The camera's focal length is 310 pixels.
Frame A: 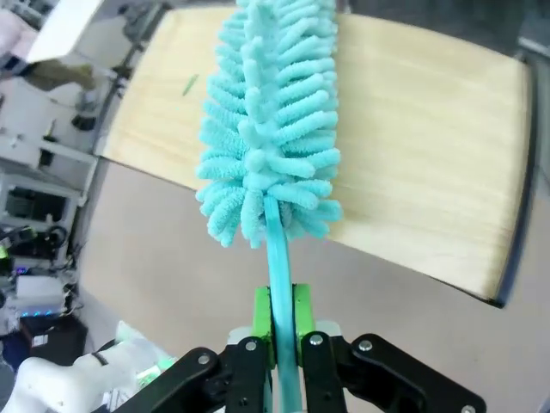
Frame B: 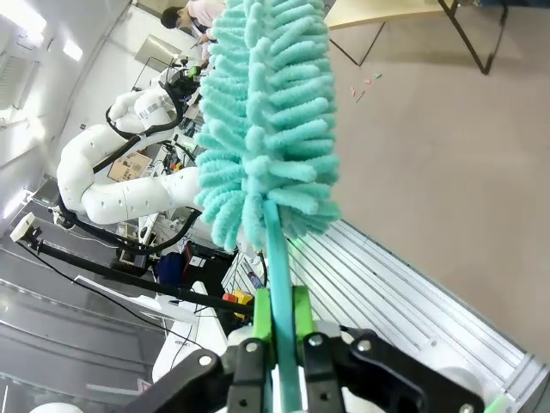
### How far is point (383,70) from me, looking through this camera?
68.3 centimetres.

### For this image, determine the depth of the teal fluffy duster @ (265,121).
14.6 centimetres.

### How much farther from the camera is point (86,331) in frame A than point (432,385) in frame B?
181.4 centimetres.

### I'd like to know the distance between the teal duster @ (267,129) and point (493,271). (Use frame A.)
18.6 centimetres.

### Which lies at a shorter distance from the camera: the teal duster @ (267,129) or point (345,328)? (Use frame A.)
The teal duster @ (267,129).

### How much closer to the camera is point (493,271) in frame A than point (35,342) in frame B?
206.6 centimetres.

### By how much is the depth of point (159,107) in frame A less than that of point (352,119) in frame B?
43.1 centimetres.

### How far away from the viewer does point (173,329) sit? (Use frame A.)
64.6 centimetres.

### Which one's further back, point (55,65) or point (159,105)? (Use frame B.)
Point (55,65).

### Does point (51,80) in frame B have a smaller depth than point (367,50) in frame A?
Nope.

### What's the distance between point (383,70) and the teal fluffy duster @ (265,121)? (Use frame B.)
67.6 centimetres.

